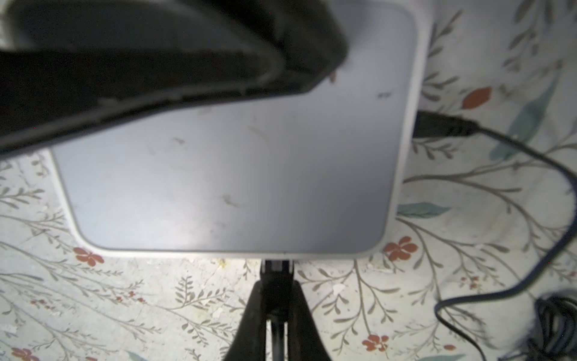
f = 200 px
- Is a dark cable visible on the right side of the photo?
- Yes, it is visible.
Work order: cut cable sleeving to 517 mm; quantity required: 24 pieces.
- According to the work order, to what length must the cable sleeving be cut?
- 517 mm
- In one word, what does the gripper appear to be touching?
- Panel
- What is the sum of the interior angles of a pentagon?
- 540 degrees
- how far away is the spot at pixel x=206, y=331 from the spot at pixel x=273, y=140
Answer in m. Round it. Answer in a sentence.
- The segment joining the spot at pixel x=273, y=140 and the spot at pixel x=206, y=331 has a length of 0.13 meters.
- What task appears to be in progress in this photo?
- Handling a flat, corded object
